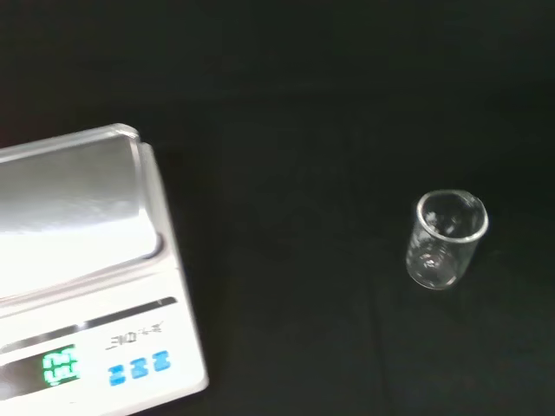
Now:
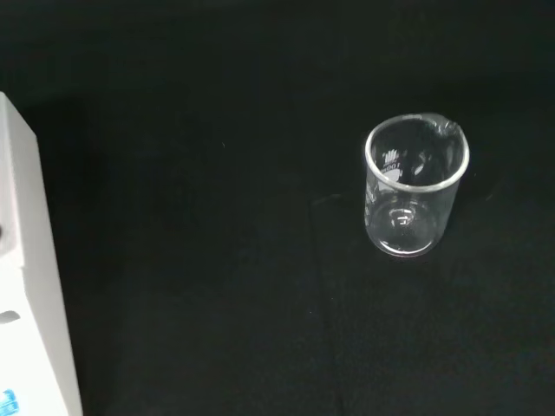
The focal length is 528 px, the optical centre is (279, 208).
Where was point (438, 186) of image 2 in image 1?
[465, 240]
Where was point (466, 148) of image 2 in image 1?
[485, 217]
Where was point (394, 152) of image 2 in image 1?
[433, 214]
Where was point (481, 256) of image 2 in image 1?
[489, 293]
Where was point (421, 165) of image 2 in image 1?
[452, 226]
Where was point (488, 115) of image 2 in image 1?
[497, 193]
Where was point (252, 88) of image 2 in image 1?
[322, 155]
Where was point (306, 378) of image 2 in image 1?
[363, 366]
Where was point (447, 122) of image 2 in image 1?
[473, 198]
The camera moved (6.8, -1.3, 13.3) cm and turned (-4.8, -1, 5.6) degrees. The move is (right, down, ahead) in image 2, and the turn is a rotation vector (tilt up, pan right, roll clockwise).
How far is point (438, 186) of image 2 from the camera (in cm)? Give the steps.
Same point in image 1: (465, 240)
Lens distortion: small
Without the rotation = (465, 240) rotated by (4.8, 1, -5.6) degrees = (475, 177)
Parallax in x = 475 - 438 = 37 px
Pixels from centre = 475 - 279 = 196 px
Depth = (focal length * move right - pixels from centre * move ahead) / parallax = (528 * 6.8 - 196 * 13.3) / 37 = (3590.4 - 2606.8) / 37 = 983.6 / 37 = 26.6 cm
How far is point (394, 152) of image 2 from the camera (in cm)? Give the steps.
Same point in image 1: (433, 214)
Lens distortion: small
Without the rotation = (433, 214) rotated by (4.8, 1, -5.6) degrees = (441, 154)
Parallax in x = 441 - 394 = 47 px
Pixels from centre = 441 - 279 = 162 px
Depth = (focal length * move right - pixels from centre * move ahead) / parallax = (528 * 6.8 - 162 * 13.3) / 47 = (3590.4 - 2154.6) / 47 = 1435.8 / 47 = 30.5 cm
